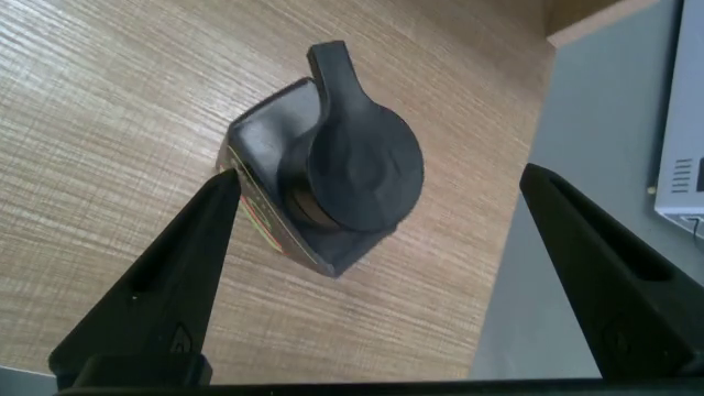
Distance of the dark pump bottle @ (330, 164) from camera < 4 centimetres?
No
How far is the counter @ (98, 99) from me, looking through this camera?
It's about 18.7 centimetres away.
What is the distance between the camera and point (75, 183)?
18.4 centimetres, roughly.
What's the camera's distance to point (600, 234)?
8.8 centimetres.
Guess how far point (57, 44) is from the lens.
18.0 centimetres, roughly.
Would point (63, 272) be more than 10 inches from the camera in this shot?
No
